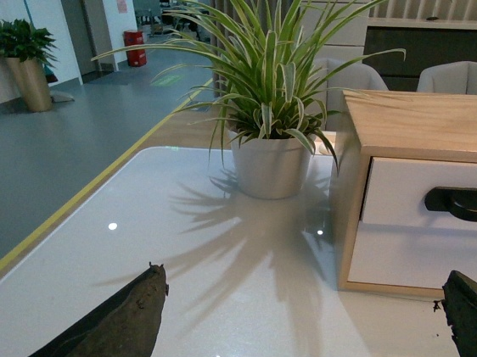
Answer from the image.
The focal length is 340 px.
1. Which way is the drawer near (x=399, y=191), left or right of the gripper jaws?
right
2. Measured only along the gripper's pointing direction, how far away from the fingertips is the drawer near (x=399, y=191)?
about 0.236 meters
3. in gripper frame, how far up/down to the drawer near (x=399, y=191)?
down: 0.091 meters
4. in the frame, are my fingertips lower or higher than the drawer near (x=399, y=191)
lower
